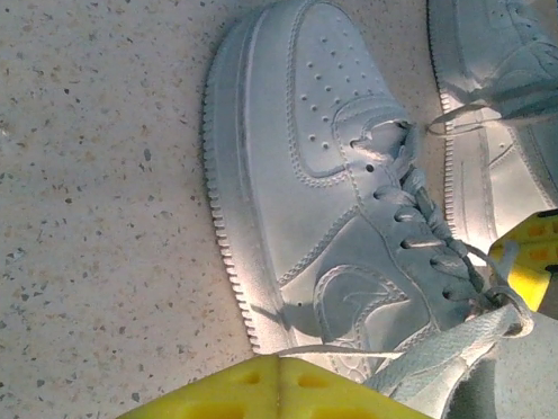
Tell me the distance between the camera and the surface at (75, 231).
approx. 0.175 m

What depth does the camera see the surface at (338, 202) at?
approx. 0.198 m

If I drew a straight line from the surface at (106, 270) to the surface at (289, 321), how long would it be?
approx. 0.082 m

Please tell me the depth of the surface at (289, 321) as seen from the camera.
approx. 0.197 m

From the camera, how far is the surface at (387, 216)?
approx. 0.196 m

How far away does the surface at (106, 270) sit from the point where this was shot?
approx. 0.180 m

